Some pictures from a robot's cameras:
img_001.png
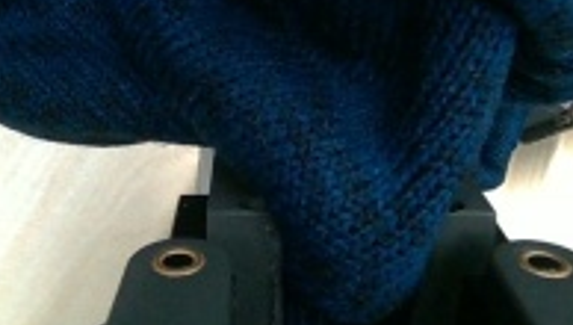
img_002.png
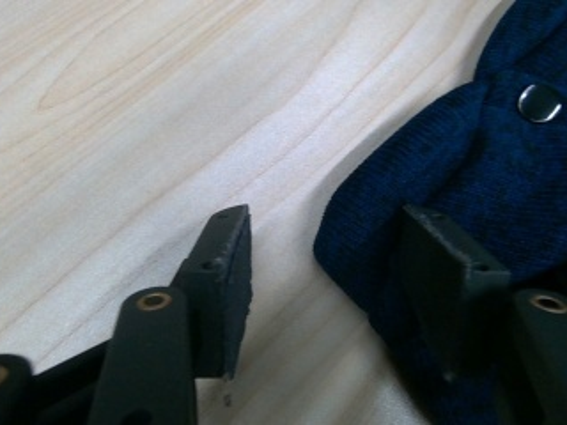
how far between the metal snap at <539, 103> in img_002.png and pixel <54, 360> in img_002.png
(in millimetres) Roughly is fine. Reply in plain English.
Best guess: 154 millimeters.

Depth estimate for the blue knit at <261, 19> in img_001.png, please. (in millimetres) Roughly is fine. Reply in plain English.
Its depth is about 80 millimeters.

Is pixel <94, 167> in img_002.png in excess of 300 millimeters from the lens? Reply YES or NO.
NO

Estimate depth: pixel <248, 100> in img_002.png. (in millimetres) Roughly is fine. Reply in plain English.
Depth: 133 millimeters.

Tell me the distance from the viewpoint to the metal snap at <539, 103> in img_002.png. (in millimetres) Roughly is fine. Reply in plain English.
109 millimeters or so.

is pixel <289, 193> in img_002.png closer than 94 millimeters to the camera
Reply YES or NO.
NO

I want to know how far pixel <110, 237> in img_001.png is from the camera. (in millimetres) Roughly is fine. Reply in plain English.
About 279 millimeters from the camera.

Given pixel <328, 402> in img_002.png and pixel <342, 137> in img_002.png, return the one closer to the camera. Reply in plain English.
Pixel <328, 402> in img_002.png is closest.

